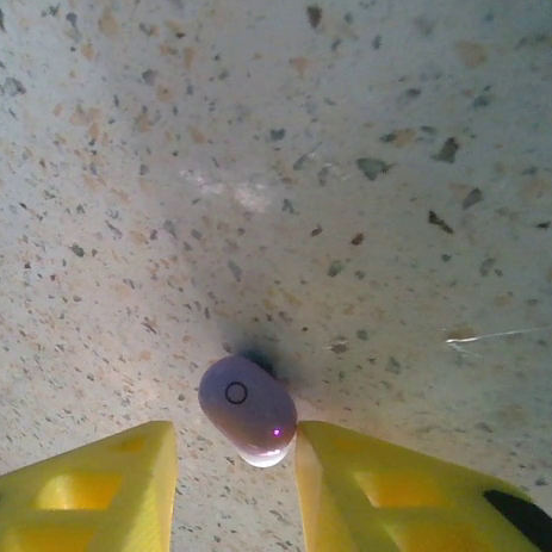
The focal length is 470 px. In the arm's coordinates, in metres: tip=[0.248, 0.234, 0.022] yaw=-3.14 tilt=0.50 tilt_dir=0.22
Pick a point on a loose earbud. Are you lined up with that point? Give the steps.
Loose earbud: at (248, 407)
Going straight down, the gripper lands at: (237, 440)
Error right in the picture ≈ 0.001 m
Error up in the picture ≈ 0.008 m
Picture right, in the arm's axes = (cos(yaw), sin(yaw)) = (cos(-3.14), sin(-3.14)) = (-1.000, -0.002)
Picture up, in the arm's axes = (-sin(yaw), cos(yaw)) = (0.002, -1.000)
Move = error right · picture right + error up · picture up = 0.001 · (-1.000, -0.002) + 0.008 · (0.002, -1.000) = (-0.001, -0.008) m
Goal = tip + move = (0.248, 0.234) + (-0.001, -0.008) = (0.247, 0.226) m
Distance to move = √((-0.001)² + (-0.008)²) = 0.008 m
Lined up (within 0.02 m)? 0.008 < 0.02, so yes
